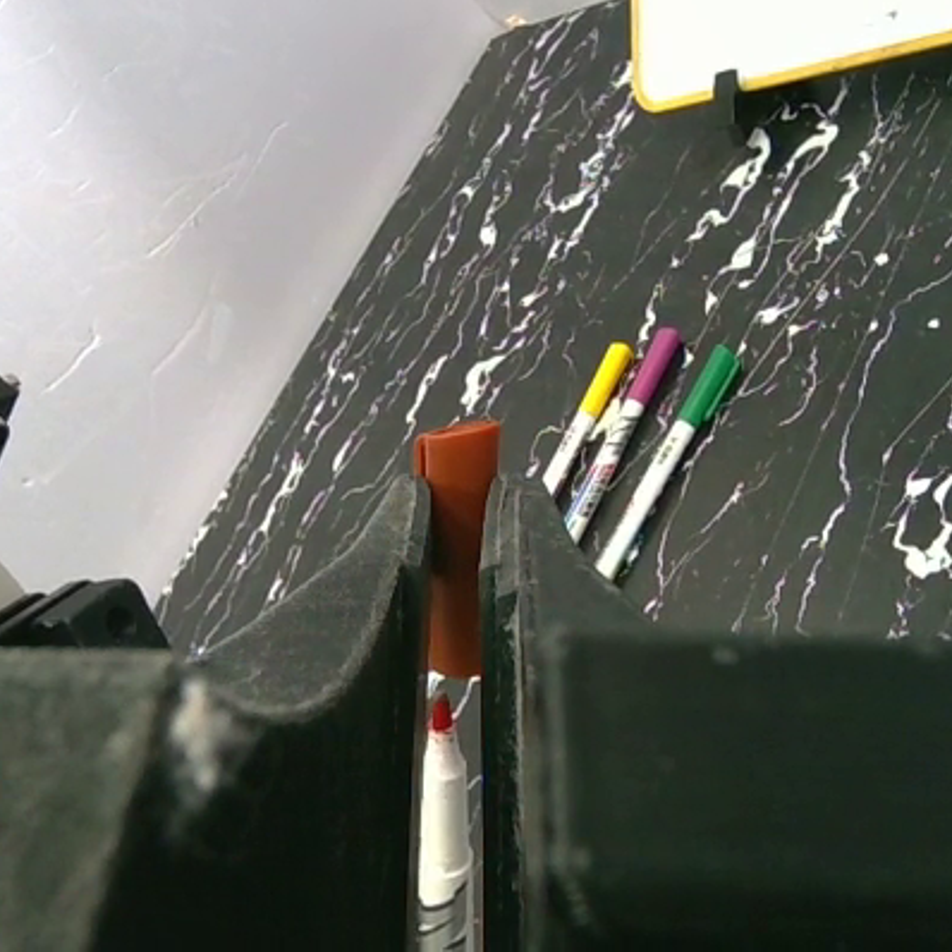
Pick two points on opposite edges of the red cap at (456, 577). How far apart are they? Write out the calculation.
Real span: about 4.1 cm
Edges: (456, 424), (456, 678)
Span in the image = 678 - 424 = 254 px
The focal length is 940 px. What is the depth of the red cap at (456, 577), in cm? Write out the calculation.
Distance from the camera = focal length * real span / span in the image = 940 * 4.1 / 254 = 15.2 cm
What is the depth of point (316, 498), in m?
0.65
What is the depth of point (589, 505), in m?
0.45
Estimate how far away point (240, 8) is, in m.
0.76
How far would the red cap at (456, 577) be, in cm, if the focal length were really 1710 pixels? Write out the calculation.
Distance from the camera = focal length * real span / span in the image = 1710 * 4.1 / 254 = 27.6 cm
